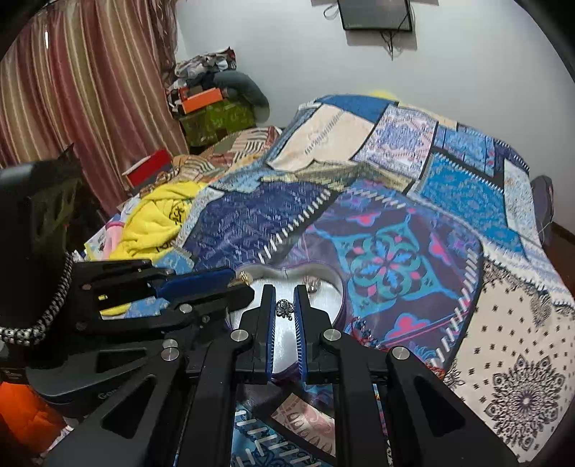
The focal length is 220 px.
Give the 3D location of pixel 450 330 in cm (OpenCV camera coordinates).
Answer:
(15.3, 8.3, 14.2)

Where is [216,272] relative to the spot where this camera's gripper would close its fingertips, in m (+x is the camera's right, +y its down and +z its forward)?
(-0.046, -0.012, 0.022)

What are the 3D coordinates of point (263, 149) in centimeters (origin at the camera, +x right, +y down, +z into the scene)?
(-7.5, -39.1, 93.3)

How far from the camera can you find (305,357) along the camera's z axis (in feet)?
0.235

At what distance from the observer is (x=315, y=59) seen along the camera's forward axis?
42.43 inches

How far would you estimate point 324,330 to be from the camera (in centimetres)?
8.5

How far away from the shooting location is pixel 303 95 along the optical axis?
4.336ft

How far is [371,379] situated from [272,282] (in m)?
0.141

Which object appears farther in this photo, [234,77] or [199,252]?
[234,77]

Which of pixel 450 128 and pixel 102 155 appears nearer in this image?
pixel 450 128

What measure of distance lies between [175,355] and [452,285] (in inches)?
8.70

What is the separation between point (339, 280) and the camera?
165mm

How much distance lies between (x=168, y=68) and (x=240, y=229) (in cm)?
214.5

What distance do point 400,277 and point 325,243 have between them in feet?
0.279

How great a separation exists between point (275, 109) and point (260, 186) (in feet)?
4.812

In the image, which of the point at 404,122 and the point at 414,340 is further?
the point at 404,122

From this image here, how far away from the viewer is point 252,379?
0.218 ft

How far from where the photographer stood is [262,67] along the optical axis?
1292 millimetres

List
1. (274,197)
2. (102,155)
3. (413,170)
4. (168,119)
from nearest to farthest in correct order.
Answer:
1. (274,197)
2. (413,170)
3. (102,155)
4. (168,119)

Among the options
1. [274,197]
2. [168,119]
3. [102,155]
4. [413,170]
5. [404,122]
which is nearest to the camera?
[274,197]

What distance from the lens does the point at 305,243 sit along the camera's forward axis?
233mm

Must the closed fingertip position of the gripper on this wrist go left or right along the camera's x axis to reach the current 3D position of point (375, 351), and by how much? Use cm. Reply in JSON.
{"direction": "right", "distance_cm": 3.5}

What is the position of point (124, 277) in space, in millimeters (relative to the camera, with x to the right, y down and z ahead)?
(-103, 27, 120)

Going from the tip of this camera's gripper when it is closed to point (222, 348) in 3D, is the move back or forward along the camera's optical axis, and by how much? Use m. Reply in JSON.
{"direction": "back", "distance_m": 0.058}

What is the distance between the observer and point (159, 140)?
4.932 ft

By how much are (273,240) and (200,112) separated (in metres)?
1.490

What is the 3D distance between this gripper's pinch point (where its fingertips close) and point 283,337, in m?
0.042
